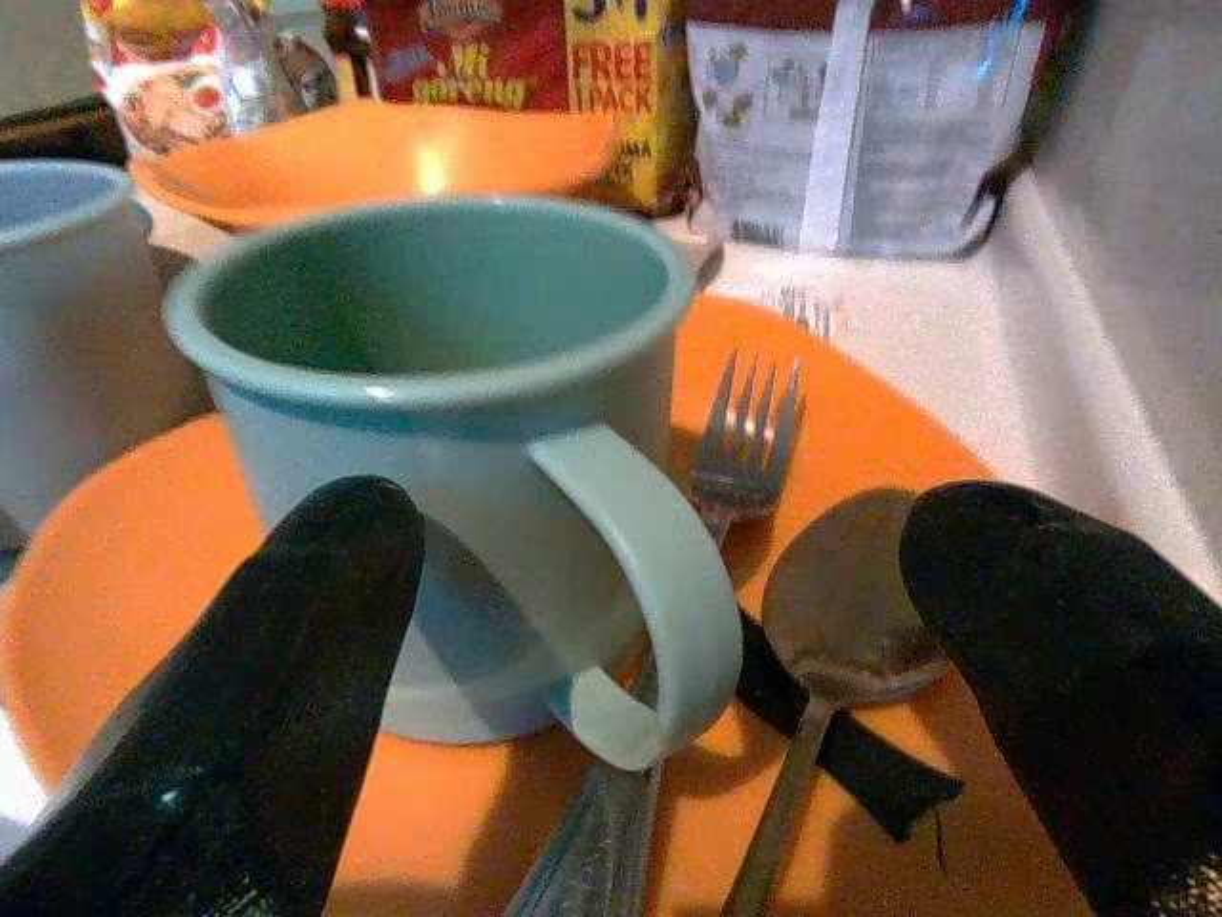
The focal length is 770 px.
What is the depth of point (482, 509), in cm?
10.8
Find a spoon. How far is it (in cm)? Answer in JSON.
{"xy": [831, 631], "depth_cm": 15.2}
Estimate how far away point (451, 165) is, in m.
0.38
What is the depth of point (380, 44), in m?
0.41
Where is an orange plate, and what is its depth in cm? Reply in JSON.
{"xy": [113, 574], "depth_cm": 16.9}
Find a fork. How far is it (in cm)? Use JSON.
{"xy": [736, 447], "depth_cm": 21.1}
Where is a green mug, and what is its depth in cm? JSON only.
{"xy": [447, 440], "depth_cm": 10.0}
